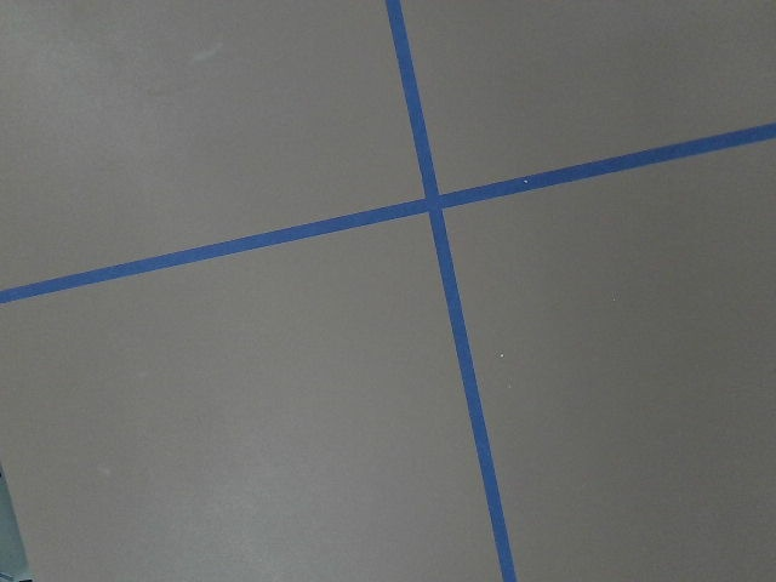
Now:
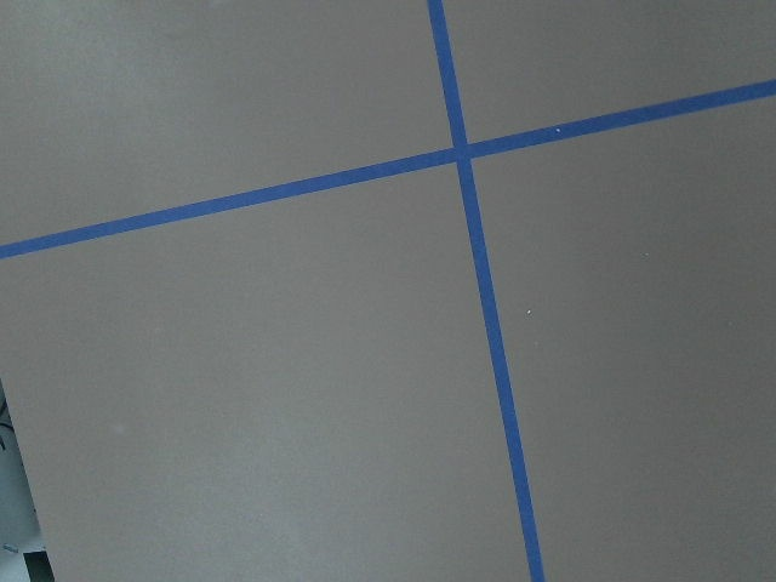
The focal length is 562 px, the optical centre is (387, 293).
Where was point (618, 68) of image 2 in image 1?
[582, 122]
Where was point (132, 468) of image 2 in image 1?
[119, 509]
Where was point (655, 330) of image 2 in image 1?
[623, 372]
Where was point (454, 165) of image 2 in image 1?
[426, 214]
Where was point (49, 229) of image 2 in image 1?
[36, 278]
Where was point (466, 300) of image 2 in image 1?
[440, 343]
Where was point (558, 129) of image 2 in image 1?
[526, 180]
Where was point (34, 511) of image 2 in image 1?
[23, 551]
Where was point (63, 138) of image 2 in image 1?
[50, 190]
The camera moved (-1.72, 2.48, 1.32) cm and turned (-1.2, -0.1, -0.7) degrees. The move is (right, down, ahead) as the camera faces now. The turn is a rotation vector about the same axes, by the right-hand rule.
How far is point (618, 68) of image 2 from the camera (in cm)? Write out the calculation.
Same point in image 1: (582, 122)
Lens distortion: small
With the camera's turn undone = (582, 122) rotated by (1.2, 0.1, 0.7) degrees = (587, 111)
Parallax in y = 111 − 68 = 43 px
Pixels from centre = 111 − 293 = -182 px
Depth = (focal length × move down − pixels from centre × move ahead) / parallax = (562 × 2.48 − (-182) × 1.32) / 43 = (1393.76 − (-240.24)) / 43 = 1634 / 43 = 38.0 cm
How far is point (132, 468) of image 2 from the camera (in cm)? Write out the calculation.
Same point in image 1: (119, 509)
Lens distortion: small
With the camera's turn undone = (119, 509) rotated by (1.2, 0.1, 0.7) degrees = (120, 492)
Parallax in y = 492 − 468 = 24 px
Pixels from centre = 492 − 293 = 199 px
Depth = (focal length × move down − pixels from centre × move ahead) / parallax = (562 × 2.48 − 199 × 1.32) / 24 = (1393.76 − 262.68) / 24 = 1131.08 / 24 = 47.1 cm
